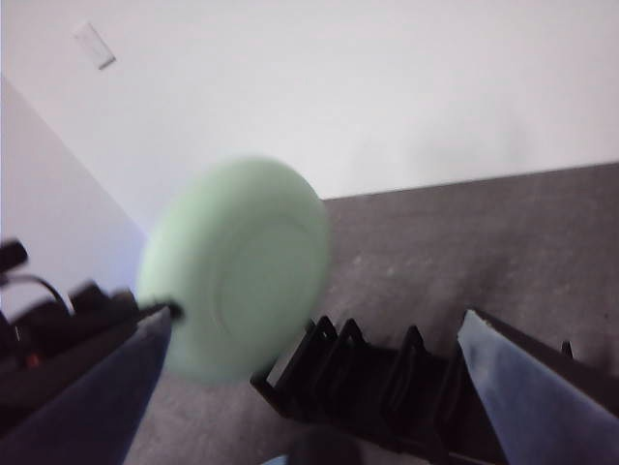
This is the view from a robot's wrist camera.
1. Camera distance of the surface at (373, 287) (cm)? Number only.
69.8
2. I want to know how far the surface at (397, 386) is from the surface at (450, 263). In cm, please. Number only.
22.9
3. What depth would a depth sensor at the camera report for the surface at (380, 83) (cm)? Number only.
76.3
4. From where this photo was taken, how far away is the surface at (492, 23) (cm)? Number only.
62.0
